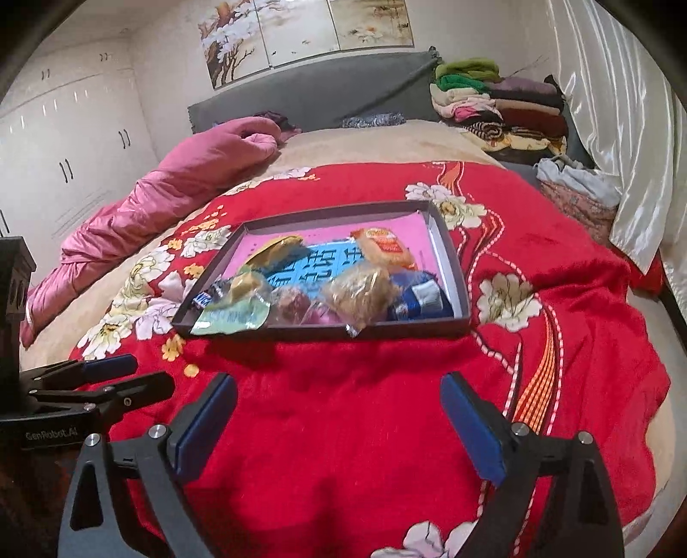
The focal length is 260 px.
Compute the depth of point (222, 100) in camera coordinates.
160.6 centimetres.
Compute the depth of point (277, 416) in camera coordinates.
19.3 centimetres.
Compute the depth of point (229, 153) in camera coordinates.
72.9 centimetres.
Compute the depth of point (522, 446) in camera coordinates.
5.8 centimetres.
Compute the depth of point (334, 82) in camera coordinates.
147.6 centimetres.
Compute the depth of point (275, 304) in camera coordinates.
23.1 centimetres.
